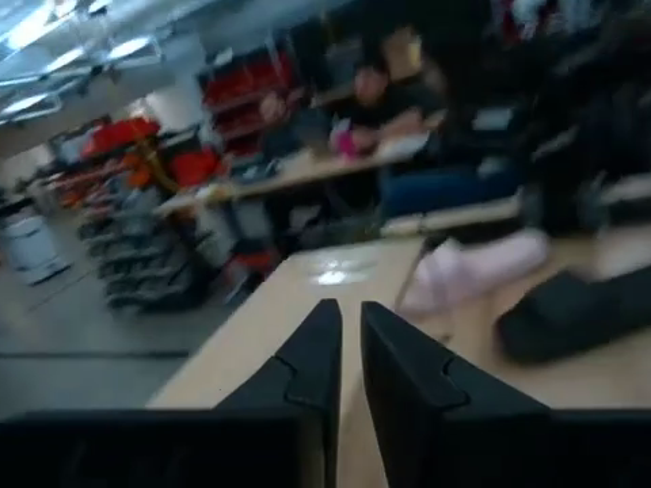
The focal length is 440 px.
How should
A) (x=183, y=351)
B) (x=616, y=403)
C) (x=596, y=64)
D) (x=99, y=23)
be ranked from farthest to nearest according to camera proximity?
(x=99, y=23)
(x=183, y=351)
(x=596, y=64)
(x=616, y=403)

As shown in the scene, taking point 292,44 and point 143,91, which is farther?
point 143,91

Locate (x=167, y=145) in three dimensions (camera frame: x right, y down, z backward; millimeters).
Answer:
(-1067, -662, -2919)

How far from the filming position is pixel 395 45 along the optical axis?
350.7 cm

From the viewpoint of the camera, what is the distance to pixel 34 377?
2904 millimetres

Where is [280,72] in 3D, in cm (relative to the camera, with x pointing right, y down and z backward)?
(-42.8, -160.0, -408.3)

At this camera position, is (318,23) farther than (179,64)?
No

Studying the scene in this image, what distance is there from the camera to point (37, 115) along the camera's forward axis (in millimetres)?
4724

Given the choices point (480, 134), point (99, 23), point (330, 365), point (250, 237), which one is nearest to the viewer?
point (330, 365)

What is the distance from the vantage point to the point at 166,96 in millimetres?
4667

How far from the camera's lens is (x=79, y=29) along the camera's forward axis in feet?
14.21

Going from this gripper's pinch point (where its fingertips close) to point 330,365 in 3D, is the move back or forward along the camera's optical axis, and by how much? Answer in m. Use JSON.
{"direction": "back", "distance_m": 0.038}

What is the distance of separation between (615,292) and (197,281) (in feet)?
9.81

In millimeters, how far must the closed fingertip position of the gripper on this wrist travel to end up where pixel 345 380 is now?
238

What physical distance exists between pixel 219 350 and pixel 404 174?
1.63 metres

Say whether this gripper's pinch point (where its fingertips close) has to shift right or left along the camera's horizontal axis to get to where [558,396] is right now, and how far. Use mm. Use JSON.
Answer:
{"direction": "right", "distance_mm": 224}

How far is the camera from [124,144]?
2.68m

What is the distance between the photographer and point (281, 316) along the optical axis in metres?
0.46

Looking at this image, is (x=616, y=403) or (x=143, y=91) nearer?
(x=616, y=403)

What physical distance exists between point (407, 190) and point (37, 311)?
4208 mm

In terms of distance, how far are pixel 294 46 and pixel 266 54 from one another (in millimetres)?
368

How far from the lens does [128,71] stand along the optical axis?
463.9 cm

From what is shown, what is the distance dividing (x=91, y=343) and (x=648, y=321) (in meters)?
3.40

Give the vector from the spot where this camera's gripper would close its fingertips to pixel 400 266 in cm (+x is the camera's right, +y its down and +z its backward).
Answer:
(7.3, 0.4, -36.3)

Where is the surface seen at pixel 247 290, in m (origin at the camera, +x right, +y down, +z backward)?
(-0.553, 0.330, -3.078)

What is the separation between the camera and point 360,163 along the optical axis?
2.06m
